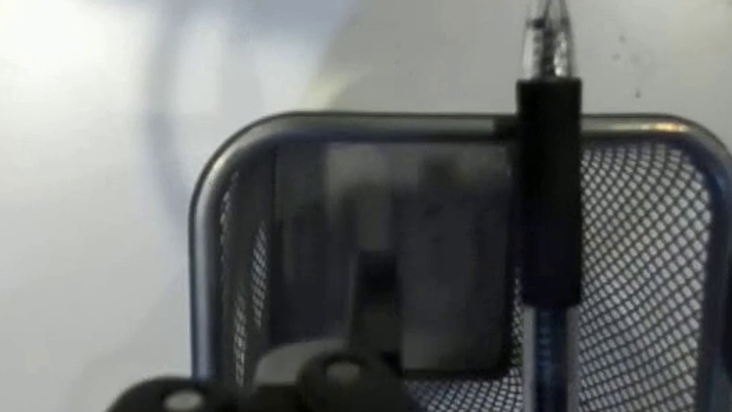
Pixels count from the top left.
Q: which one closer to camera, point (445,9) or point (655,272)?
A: point (655,272)
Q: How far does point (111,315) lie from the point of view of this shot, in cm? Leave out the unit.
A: 28
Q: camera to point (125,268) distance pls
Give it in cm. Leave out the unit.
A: 28
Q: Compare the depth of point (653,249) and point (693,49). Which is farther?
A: point (693,49)
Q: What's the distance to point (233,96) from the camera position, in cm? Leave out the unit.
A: 27
